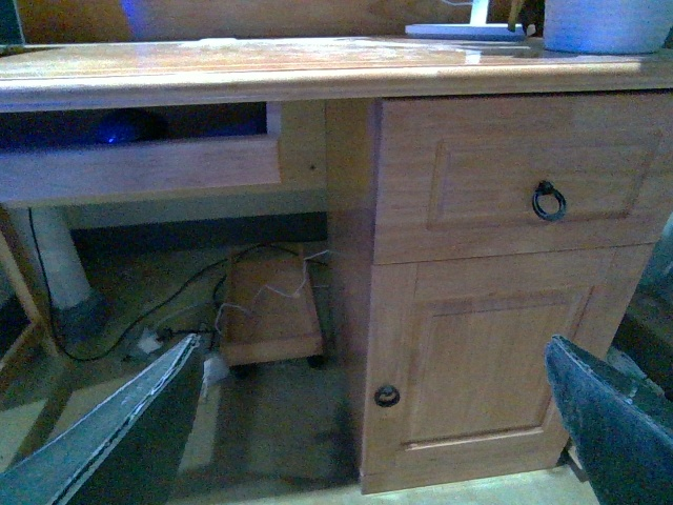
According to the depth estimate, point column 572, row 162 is 48.0 centimeters from the camera.
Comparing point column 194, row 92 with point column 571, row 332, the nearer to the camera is point column 194, row 92.
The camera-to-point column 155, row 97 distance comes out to 36.3 centimeters.
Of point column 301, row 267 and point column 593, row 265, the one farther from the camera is point column 301, row 267.
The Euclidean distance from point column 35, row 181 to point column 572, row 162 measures 57.0 centimeters.
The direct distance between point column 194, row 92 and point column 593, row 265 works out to 54.5 centimeters.
